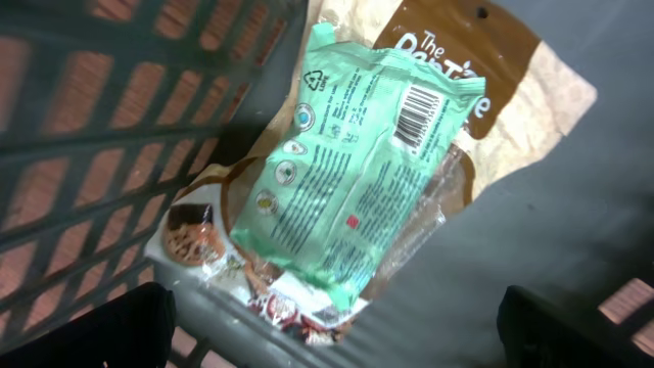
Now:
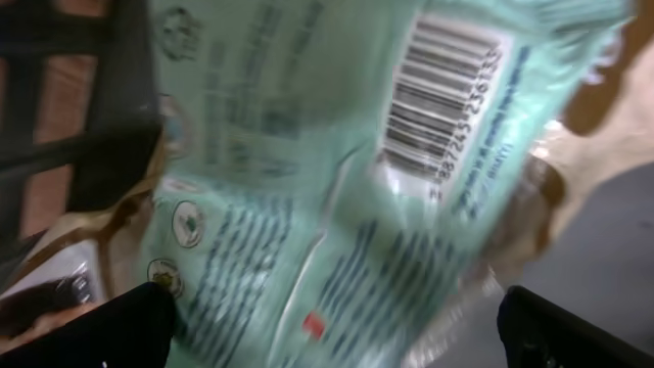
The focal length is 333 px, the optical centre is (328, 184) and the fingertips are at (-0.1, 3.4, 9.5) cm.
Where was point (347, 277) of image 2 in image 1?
[373, 192]
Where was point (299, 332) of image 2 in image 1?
[344, 226]
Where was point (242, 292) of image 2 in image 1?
[312, 209]
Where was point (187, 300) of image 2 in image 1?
[279, 214]
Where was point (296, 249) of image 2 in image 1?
[347, 183]
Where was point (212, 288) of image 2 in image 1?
[294, 207]
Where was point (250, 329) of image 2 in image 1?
[315, 229]
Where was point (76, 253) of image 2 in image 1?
[207, 190]
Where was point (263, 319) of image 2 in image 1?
[323, 223]
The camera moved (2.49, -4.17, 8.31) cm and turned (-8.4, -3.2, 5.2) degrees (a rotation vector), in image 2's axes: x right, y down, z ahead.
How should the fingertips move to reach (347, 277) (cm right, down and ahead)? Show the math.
Same point in image 1: (373, 192)
Lens distortion: small
With the camera's turn undone = (373, 192) rotated by (8.4, 3.2, -5.2) degrees = (391, 138)
Disparity in y = 138 - 277 = -139 px
Pixels from centre = 138 - 184 = -46 px
Depth = (focal length · move down - pixels from centre · move ahead) / disparity = (333 · (-4.17) - (-46) · 8.31) / (-139) = (-1388.61 - (-382.26)) / (-139) = -1006.35 / (-139) = 7.2 cm
Right of the camera = (x - centre x) · depth / focal length = (347 - 328) · 7.2 / 333 = 0.4 cm
Down from the camera = (y - centre y) · depth / focal length = (277 - 184) · 7.2 / 333 = 2.0 cm
From the fingertips = (right, down, depth) - fingertips = (0.4, 2.0, 7.2) - (-0.1, 3.4, 9.5) = (0.5, -1.4, -2.3) cm
Would the fingertips close on that exact spot? no
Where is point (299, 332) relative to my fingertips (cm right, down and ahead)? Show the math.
Same point in image 1: (344, 226)
Lens distortion: small
With the camera's turn undone = (344, 226) rotated by (8.4, 3.2, -5.2) degrees = (364, 175)
Disparity in y = 175 - 332 = -157 px
Pixels from centre = 175 - 184 = -9 px
Depth = (focal length · move down - pixels from centre · move ahead) / disparity = (333 · (-4.17) - (-9) · 8.31) / (-157) = (-1388.61 - (-74.79)) / (-157) = -1313.82 / (-157) = 8.4 cm
Right of the camera = (x - centre x) · depth / focal length = (299 - 328) · 8.4 / 333 = -0.7 cm
Down from the camera = (y - centre y) · depth / focal length = (332 - 184) · 8.4 / 333 = 3.7 cm
From the fingertips = (right, down, depth) - fingertips = (-0.7, 3.7, 8.4) - (-0.1, 3.4, 9.5) = (-0.6, 0.3, -1.1) cm
Would the fingertips close on that exact spot? yes
